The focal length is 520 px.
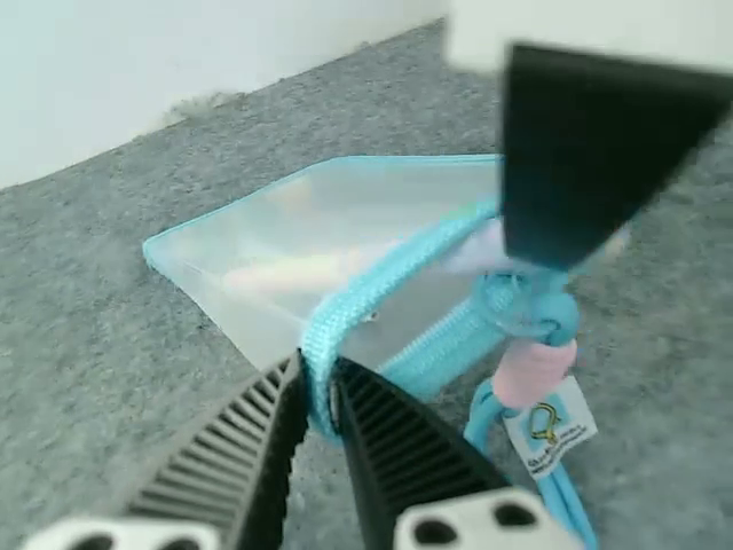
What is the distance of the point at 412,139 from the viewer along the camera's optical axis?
35.0cm

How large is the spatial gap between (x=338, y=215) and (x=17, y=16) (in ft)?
0.870

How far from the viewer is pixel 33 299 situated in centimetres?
31.7

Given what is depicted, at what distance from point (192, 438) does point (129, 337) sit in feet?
0.678

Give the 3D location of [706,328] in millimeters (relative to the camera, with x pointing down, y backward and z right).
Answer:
(21, -214, 141)

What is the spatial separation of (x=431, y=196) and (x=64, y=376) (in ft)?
0.723

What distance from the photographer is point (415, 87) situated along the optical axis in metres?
0.395

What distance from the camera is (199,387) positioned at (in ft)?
0.808

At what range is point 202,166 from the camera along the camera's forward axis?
0.379 m

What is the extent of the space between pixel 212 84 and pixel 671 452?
1.329 feet

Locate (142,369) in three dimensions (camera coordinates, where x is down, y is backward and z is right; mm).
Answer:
(47, -261, -112)

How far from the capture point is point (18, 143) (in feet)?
1.301

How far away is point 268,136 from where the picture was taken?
0.389 meters

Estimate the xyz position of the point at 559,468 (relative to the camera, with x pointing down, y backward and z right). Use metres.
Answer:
(0.067, -0.181, 0.068)

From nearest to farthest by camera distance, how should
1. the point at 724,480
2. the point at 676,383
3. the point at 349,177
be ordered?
the point at 724,480, the point at 676,383, the point at 349,177

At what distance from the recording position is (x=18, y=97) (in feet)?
1.243

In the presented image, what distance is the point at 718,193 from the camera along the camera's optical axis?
0.262m

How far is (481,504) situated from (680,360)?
0.565 feet

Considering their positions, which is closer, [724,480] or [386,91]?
[724,480]

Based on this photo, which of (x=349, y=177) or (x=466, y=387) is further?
(x=349, y=177)

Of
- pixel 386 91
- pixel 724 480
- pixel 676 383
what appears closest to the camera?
pixel 724 480

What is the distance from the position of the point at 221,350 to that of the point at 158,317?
0.166ft

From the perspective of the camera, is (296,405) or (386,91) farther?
(386,91)
